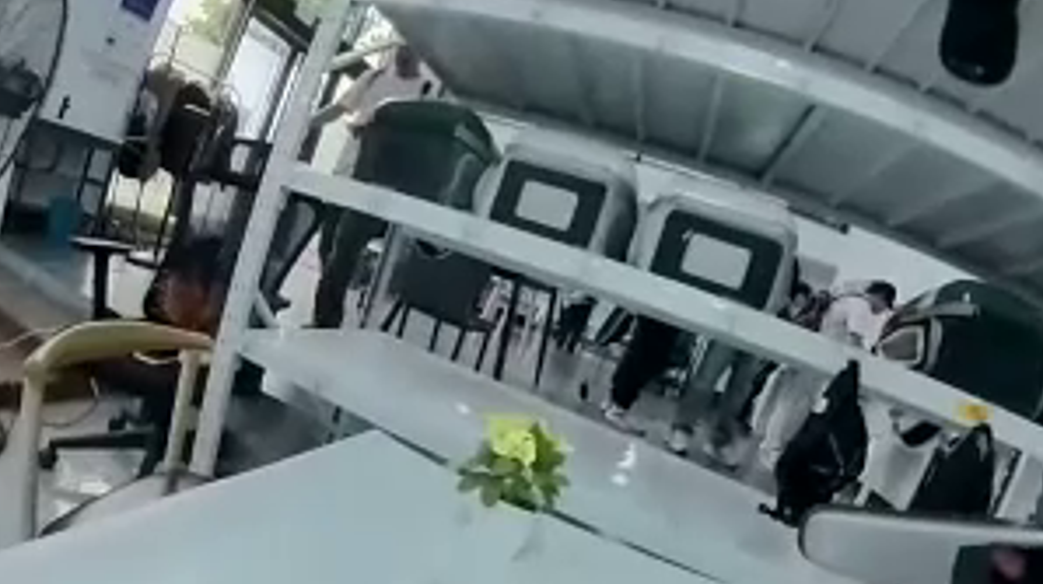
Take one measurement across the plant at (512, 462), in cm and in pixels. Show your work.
Real span ≈ 9.8 cm
Endpoints: (479, 446), (561, 487)
Apparent span = √((561 − 479)² + (487 − 446)²) = 92 px
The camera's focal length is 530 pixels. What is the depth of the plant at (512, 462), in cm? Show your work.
Distance from the camera = focal length × real span / apparent span = 530 × 9.8 / 92 = 56.5 cm
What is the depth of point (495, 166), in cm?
107.9
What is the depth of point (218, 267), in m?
1.605
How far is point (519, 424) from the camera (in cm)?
59.3
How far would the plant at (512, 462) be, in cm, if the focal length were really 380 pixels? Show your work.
Distance from the camera = focal length × real span / apparent span = 380 × 9.8 / 92 = 40.5 cm
